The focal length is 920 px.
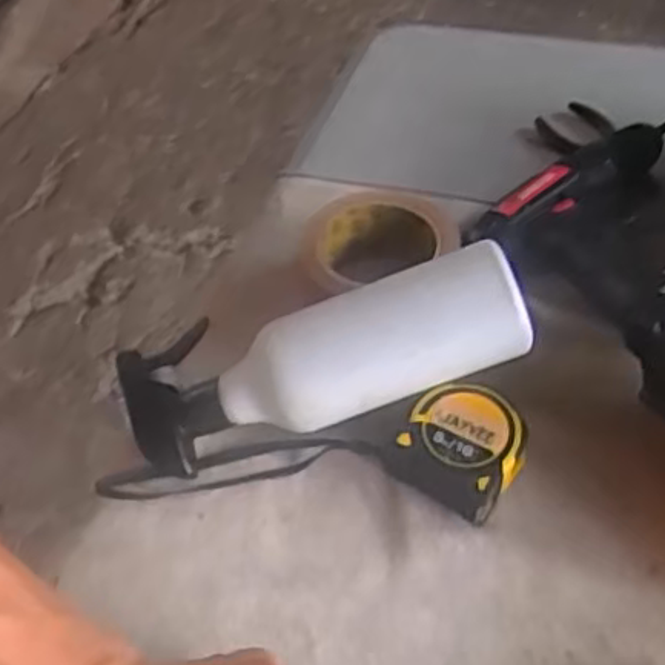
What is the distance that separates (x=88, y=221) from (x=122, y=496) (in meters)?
1.535

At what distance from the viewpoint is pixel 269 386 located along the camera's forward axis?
0.519 m

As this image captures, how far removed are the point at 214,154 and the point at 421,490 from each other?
5.464 ft

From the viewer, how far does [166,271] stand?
6.204ft

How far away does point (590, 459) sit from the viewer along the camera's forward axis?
1.750ft

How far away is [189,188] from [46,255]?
333 mm

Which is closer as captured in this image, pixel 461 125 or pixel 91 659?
pixel 91 659

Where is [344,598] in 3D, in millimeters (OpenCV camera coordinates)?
(7, 142, 488)

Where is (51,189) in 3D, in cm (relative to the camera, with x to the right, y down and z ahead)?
(-62.9, -32.0, 205.1)

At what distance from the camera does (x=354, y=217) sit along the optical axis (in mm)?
637

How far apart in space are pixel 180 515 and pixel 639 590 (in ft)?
0.825

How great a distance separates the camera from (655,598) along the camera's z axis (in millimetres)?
470

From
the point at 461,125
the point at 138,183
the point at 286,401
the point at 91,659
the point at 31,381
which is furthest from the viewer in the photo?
the point at 138,183

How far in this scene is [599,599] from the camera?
47.2cm

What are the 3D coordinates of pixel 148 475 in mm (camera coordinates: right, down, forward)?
(-110, 85, 541)

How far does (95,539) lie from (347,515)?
143 millimetres

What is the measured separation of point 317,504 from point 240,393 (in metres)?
0.077

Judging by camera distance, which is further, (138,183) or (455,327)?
(138,183)

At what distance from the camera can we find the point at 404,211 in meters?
0.620

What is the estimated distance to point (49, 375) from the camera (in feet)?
5.547

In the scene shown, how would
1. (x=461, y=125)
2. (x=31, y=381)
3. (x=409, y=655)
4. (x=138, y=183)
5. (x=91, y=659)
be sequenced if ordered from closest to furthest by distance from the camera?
(x=91, y=659)
(x=409, y=655)
(x=461, y=125)
(x=31, y=381)
(x=138, y=183)

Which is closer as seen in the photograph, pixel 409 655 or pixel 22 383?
pixel 409 655

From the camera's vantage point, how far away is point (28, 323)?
1793 mm
